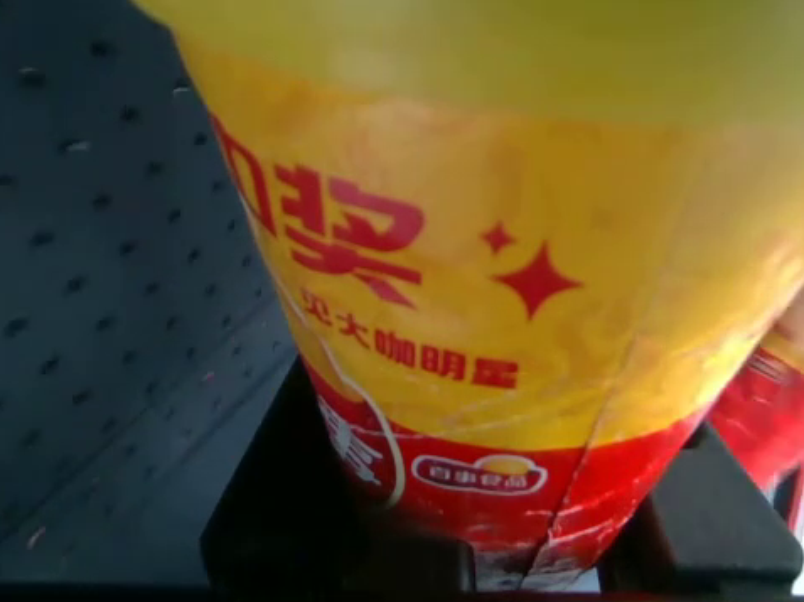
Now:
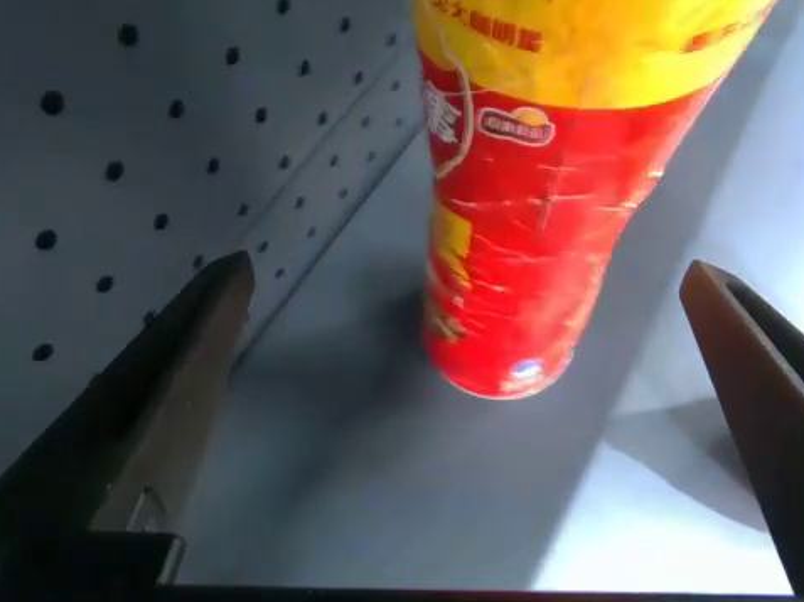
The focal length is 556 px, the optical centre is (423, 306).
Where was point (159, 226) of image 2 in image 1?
[208, 291]
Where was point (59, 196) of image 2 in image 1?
[165, 262]
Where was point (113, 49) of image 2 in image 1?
[209, 192]
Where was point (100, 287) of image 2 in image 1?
[168, 322]
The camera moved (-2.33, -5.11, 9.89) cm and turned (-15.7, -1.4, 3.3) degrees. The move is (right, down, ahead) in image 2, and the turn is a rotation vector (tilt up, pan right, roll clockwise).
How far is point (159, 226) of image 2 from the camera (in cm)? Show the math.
In image 1: (208, 291)
Lens distortion: small
Corrected for the turn = (208, 291) rotated by (15.7, 1.4, -3.3) degrees = (210, 147)
Shift in y = 147 - 226 = -79 px
Pixels from centre = 147 - 306 = -159 px
Depth = (focal length * move down - pixels from centre * move ahead) / shift = (556 * (-5.11) - (-159) * 9.89) / (-79) = (-2841.16 - (-1572.51)) / (-79) = -1268.65 / (-79) = 16.1 cm
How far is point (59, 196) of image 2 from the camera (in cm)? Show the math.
In image 1: (165, 262)
Lens distortion: small
Corrected for the turn = (165, 262) rotated by (15.7, 1.4, -3.3) degrees = (160, 119)
Shift in x = 160 - 59 = 101 px
Pixels from centre = 160 - 423 = -263 px
Depth = (focal length * move right - pixels from centre * move ahead) / shift = (556 * (-2.33) - (-263) * 9.89) / 101 = (-1295.48 - (-2601.07)) / 101 = 1305.59 / 101 = 12.9 cm
